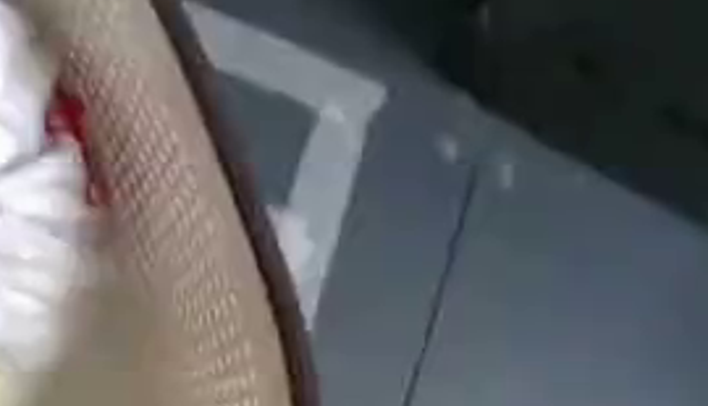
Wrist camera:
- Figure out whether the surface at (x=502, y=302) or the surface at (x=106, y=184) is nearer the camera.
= surface at (x=106, y=184)
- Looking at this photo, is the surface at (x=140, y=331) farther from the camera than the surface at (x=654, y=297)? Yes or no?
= no
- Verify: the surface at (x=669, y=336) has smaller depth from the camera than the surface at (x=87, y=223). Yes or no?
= no
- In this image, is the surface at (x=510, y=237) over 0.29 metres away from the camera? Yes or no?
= yes
